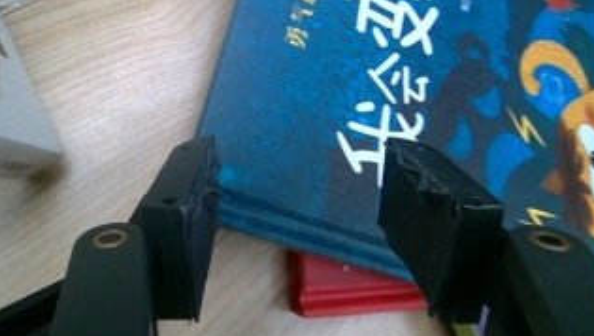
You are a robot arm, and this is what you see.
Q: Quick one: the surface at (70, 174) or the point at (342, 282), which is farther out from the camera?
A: the point at (342, 282)
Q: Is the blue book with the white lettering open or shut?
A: It's shut.
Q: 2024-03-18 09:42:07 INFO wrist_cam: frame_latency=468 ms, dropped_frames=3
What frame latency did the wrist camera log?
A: The logged frame latency was 468 ms.
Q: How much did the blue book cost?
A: I can't tell its price from this photo.
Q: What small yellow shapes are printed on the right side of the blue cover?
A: They are zigzag lightning bolts.
